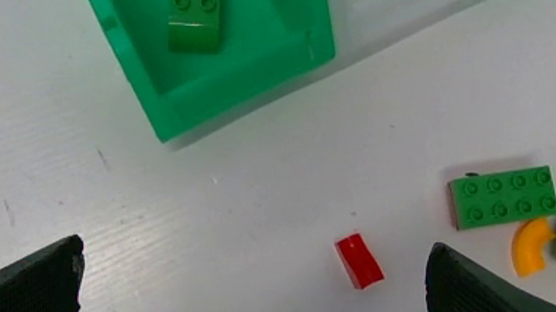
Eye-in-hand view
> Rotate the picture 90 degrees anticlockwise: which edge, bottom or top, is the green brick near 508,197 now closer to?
Top
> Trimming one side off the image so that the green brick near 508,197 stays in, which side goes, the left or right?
Left
